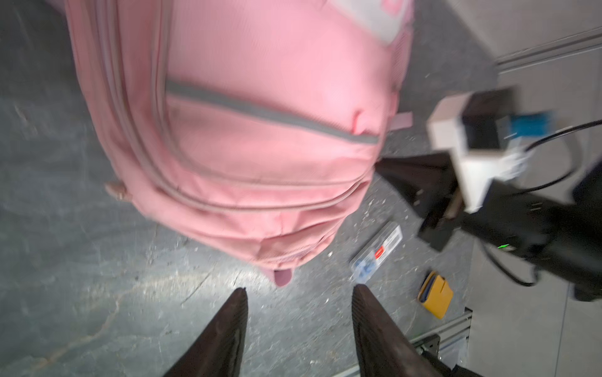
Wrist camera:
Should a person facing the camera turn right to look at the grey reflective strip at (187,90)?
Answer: Yes
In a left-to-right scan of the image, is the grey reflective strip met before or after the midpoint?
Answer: Before
